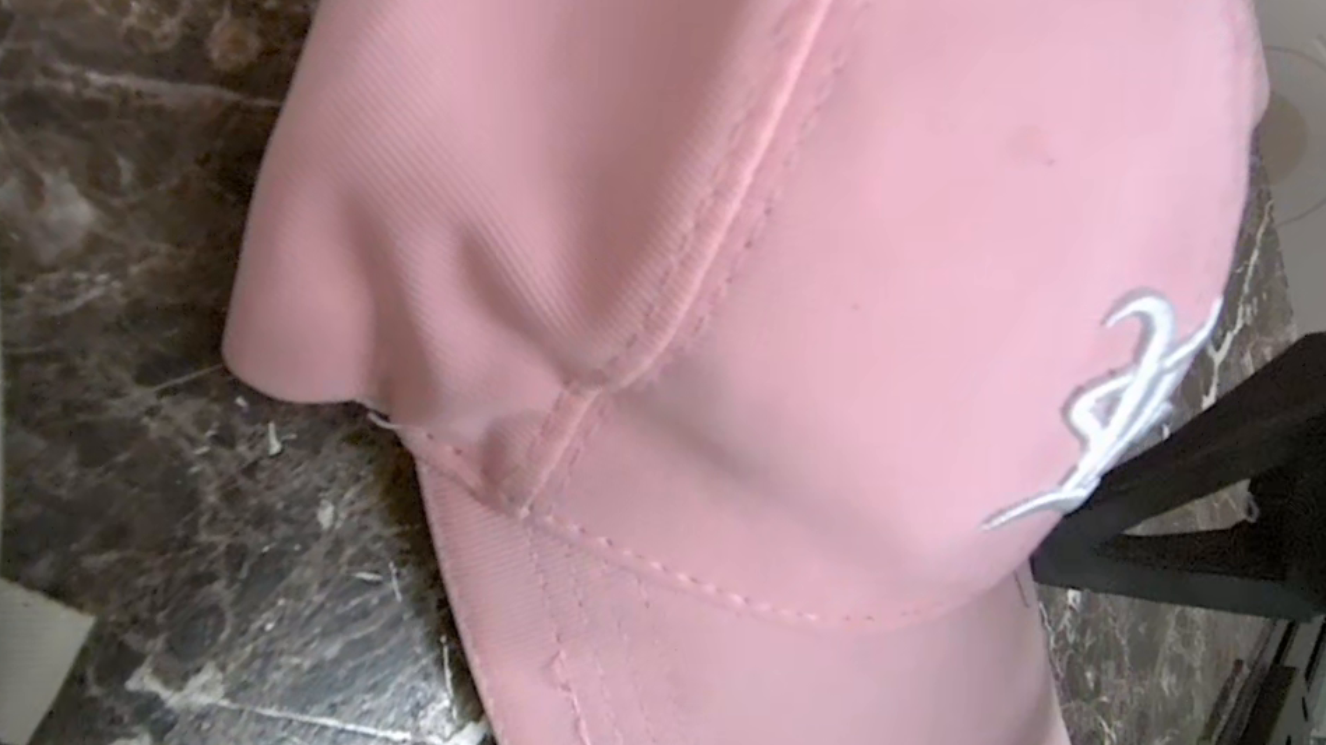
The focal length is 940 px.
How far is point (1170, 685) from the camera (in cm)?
35.2
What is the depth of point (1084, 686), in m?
0.30
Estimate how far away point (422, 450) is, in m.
0.14
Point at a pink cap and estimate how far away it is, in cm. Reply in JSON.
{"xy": [756, 176], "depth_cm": 10.8}
